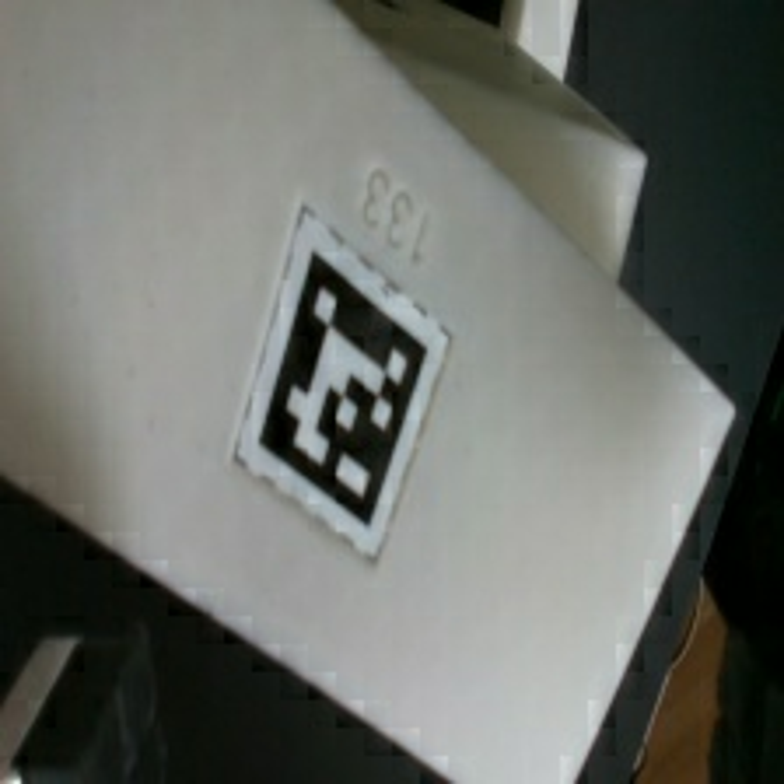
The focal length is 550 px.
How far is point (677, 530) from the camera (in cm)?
9.8
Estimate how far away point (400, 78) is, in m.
0.08
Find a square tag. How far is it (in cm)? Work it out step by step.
Location: (348, 365)
Endpoints: (265, 359), (425, 410)
Size in the image = sqrt((425 - 265)^2 + (410 - 359)^2) = 168 px
Physical size ≈ 2.6 cm
Distance from the camera = focal length * physical size / size in the image = 550 * 2.6 / 168 = 8.5 cm
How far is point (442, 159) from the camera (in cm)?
8.1
